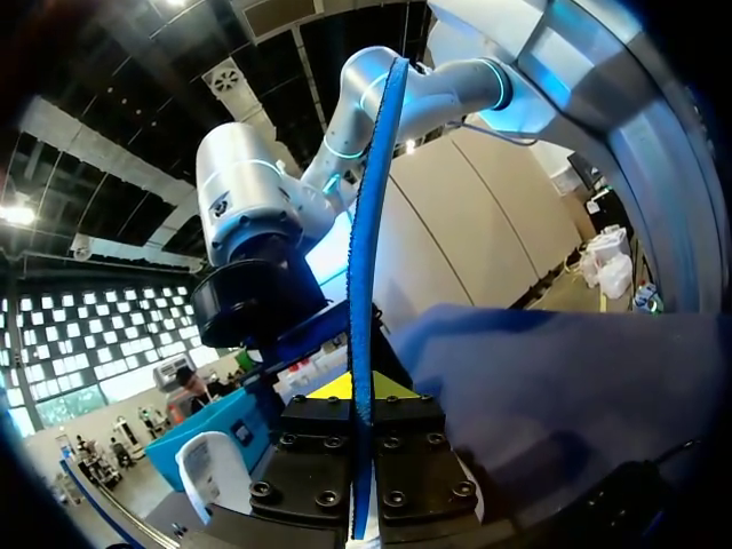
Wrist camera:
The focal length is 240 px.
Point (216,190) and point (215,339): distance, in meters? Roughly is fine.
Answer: 0.14m
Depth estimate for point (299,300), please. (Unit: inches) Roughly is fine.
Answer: 6in
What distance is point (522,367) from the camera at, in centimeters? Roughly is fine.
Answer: 26cm
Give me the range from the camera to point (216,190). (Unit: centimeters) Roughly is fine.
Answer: 18cm
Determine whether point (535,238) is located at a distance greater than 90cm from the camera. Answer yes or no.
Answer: yes
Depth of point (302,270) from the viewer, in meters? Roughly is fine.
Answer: 0.19m
